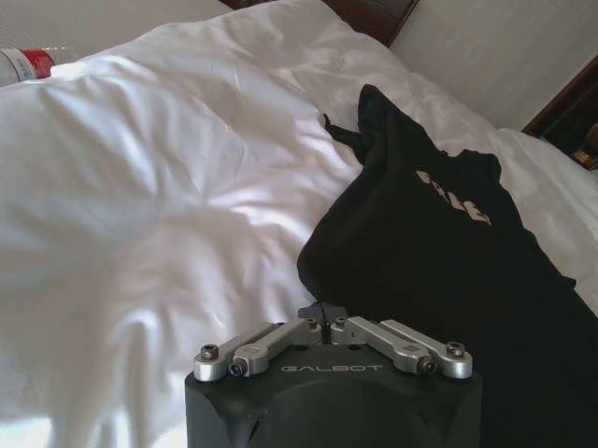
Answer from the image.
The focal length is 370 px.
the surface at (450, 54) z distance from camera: 324.1 centimetres
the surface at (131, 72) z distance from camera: 34.3 centimetres
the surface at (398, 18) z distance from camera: 273.9 centimetres
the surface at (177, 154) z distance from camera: 33.8 centimetres
